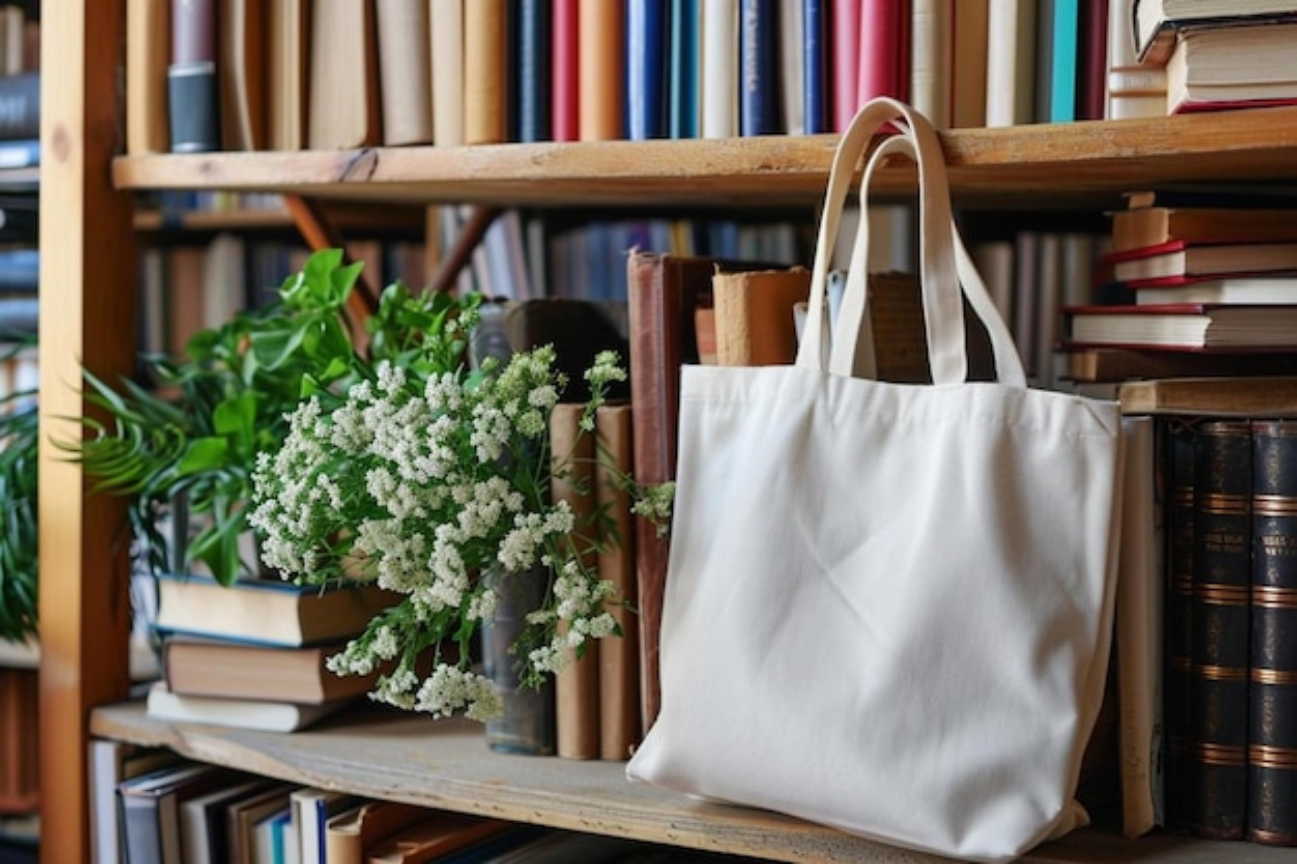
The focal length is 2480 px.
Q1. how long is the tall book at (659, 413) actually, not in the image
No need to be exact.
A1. 1 ft

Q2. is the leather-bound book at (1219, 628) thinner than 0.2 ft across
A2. yes

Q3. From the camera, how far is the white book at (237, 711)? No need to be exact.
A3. 6 ft

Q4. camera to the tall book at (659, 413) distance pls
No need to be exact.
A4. 5 ft

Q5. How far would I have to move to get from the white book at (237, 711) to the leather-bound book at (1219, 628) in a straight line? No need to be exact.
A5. 2 ft

